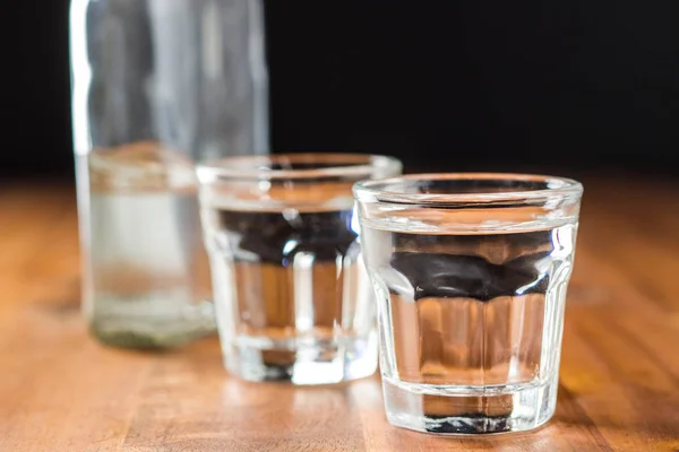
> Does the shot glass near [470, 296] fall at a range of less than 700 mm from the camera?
Yes
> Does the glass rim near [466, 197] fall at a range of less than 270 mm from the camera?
No
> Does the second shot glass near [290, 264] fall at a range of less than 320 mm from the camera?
No
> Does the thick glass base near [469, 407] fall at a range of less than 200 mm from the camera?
No
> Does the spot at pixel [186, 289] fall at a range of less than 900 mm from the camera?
Yes
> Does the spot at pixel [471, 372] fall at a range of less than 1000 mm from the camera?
Yes
